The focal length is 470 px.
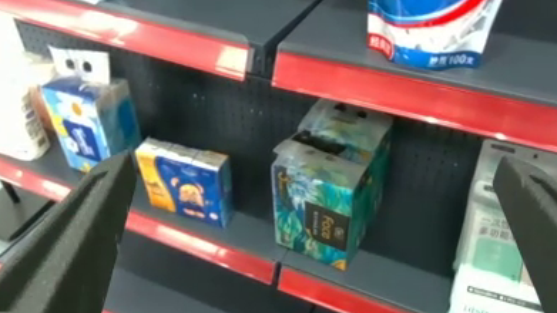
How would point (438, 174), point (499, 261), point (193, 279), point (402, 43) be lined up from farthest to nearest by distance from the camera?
point (193, 279), point (438, 174), point (499, 261), point (402, 43)

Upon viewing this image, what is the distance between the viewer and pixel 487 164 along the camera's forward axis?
0.739m

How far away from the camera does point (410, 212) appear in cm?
85.9

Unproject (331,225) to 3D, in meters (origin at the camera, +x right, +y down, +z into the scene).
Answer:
(0.079, 0.105, 0.701)

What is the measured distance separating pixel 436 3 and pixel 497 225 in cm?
39.2

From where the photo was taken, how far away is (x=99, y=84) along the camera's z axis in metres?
0.845

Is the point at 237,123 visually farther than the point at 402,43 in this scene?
Yes

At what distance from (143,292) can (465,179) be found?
778 mm

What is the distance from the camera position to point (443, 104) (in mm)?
470

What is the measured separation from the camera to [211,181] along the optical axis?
76.2cm

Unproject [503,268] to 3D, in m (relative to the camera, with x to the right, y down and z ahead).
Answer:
(0.334, 0.166, 0.679)

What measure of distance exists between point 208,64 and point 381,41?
195mm

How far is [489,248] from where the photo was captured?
0.692m

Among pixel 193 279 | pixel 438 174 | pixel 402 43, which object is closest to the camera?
pixel 402 43

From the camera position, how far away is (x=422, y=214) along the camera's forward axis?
2.816ft

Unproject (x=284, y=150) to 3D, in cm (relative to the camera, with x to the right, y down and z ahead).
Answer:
(0.8, -0.8, 67.7)

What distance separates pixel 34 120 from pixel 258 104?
449 millimetres

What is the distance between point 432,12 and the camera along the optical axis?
1.513 feet

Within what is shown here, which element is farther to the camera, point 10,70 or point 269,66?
point 10,70

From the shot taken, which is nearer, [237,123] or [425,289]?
[425,289]

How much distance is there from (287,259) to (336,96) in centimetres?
35.7

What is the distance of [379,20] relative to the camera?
19.61 inches

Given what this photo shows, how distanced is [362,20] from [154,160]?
0.407 m
